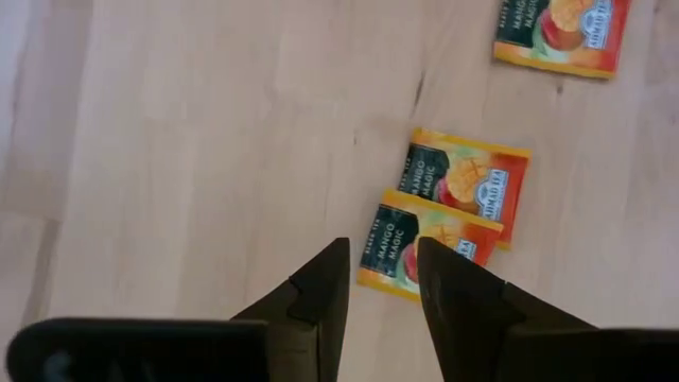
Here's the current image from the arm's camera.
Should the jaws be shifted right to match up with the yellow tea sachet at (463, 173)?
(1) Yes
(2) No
1
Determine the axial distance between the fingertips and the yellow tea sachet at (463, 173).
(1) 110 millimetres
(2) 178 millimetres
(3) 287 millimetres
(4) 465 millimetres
1
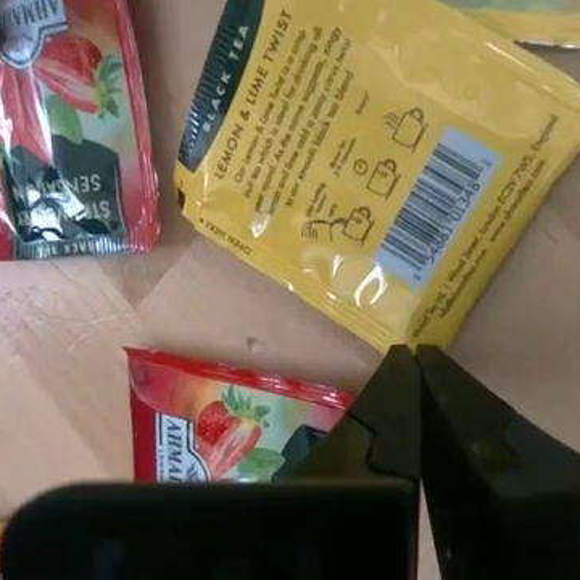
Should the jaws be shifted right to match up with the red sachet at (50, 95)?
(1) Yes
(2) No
2
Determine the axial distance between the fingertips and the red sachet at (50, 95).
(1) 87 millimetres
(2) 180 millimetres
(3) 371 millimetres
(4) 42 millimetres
4
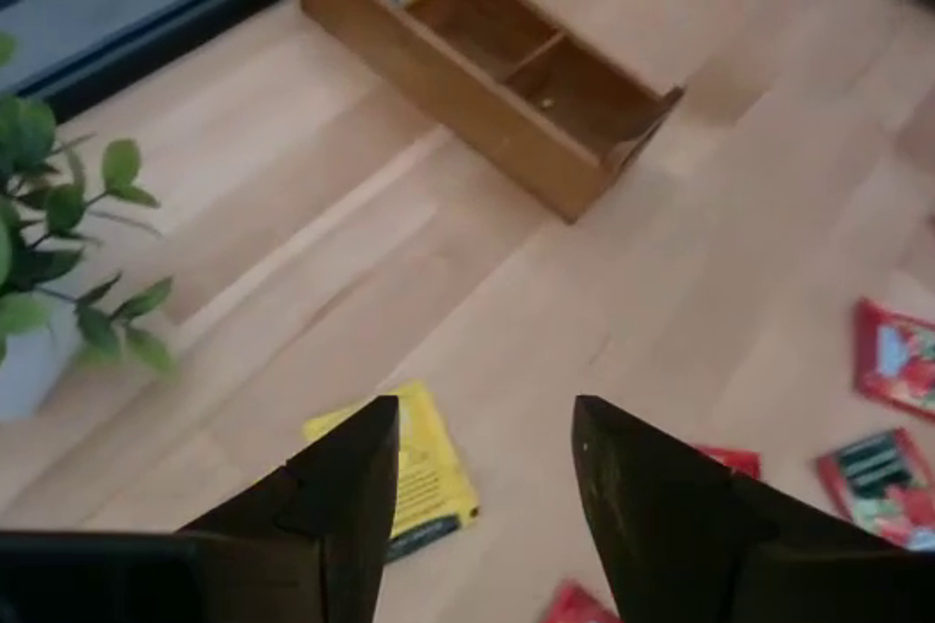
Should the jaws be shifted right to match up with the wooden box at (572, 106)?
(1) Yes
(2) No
1
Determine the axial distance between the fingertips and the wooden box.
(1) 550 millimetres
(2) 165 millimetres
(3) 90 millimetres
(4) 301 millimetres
4
